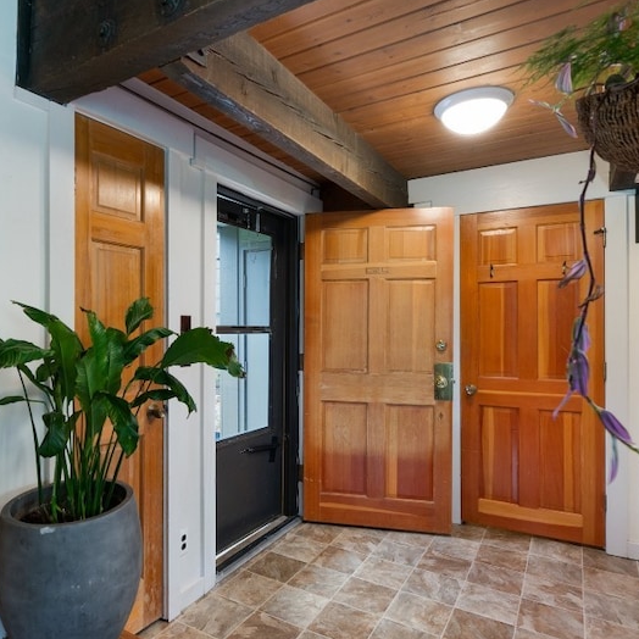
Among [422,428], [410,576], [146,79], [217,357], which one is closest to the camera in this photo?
[217,357]

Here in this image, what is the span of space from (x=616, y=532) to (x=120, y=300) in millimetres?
2979

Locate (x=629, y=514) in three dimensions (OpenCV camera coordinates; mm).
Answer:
(1812, 1138, 2469)

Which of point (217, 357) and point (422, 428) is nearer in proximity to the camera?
point (217, 357)

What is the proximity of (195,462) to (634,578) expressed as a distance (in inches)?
94.2

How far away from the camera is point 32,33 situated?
4.78ft

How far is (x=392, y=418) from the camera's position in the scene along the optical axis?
2.82 meters

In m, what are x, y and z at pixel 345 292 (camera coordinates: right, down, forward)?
(0.18, -0.18, 2.93)

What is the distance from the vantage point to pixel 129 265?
1836 mm

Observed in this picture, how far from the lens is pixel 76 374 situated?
1216 millimetres

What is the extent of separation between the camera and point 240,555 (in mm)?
2487

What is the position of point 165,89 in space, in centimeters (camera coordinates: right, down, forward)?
(-69, -102, 195)

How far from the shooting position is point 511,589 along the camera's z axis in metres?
2.16

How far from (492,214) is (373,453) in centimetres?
179

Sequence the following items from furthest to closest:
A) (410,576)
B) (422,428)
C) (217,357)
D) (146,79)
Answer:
(422,428), (410,576), (146,79), (217,357)

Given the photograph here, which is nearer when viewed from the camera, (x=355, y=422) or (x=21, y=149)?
(x=21, y=149)

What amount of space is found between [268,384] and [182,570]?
1237mm

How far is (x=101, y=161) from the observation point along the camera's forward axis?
174cm

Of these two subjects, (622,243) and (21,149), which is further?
(622,243)

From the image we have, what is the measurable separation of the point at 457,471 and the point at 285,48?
8.77ft

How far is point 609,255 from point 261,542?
274cm

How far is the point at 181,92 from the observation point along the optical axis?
1964 millimetres

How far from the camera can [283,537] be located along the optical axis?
8.95 feet
